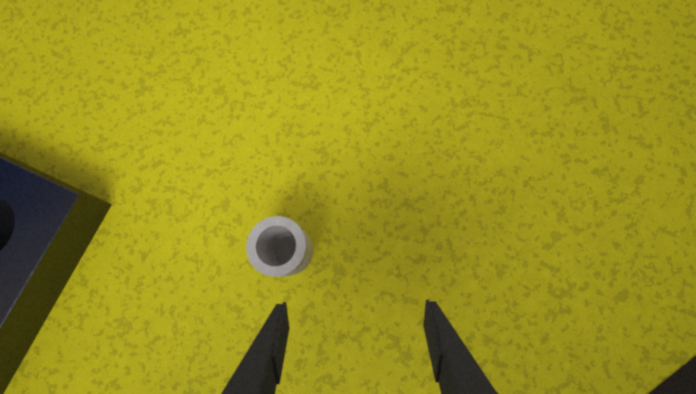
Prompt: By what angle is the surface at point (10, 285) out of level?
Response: 0°

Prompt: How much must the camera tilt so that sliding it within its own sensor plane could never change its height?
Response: 13°

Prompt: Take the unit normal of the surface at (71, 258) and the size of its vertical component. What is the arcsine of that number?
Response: 0°

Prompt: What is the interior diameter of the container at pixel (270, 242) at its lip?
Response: 0.8in

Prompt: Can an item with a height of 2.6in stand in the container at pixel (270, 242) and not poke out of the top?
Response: no

